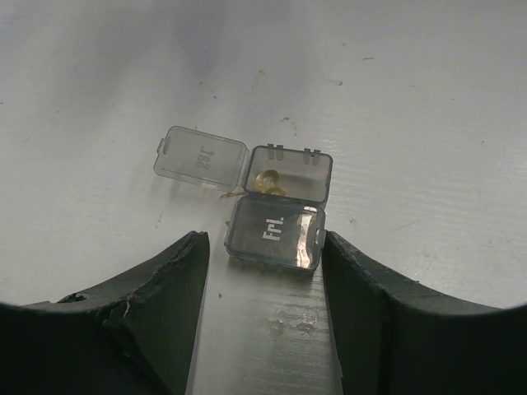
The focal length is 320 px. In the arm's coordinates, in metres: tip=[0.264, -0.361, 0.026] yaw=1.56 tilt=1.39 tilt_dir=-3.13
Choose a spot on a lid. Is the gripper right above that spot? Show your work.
Lid: at (193, 156)
Spot straight below the gripper: (264, 239)
Error right in the picture ≈ -0.032 m
Error up in the picture ≈ 0.034 m
Picture right, in the arm's axes = (cos(yaw), sin(yaw)) = (cos(1.56), sin(1.56)) = (0.011, 1.000)
Picture up, in the arm's axes = (-sin(yaw), cos(yaw)) = (-1.000, 0.011)
Move = error right × picture right + error up × picture up = -0.032 × (0.011, 1.000) + 0.034 × (-1.000, 0.011) = (-0.034, -0.032) m
Target = tip + move = (0.264, -0.361) + (-0.034, -0.032) = (0.230, -0.393) m
Distance to move = √((-0.034)² + (-0.032)²) = 0.047 m
Lined up (within 0.02 m)? 0.047 ≥ 0.02, so no
